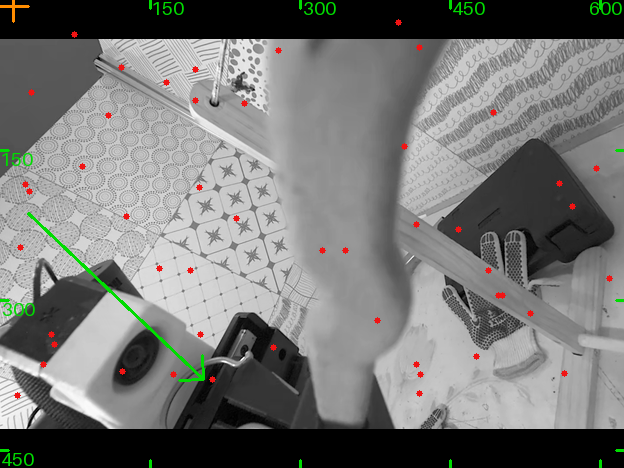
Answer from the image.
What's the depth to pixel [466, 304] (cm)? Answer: about 45.7 cm
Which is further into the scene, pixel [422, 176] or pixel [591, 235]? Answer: pixel [422, 176]
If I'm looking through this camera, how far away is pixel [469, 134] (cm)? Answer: about 54.8 cm
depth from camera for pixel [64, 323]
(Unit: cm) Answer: about 10.5 cm
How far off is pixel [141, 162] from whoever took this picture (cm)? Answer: about 80.9 cm
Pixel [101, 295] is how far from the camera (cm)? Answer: about 11.1 cm
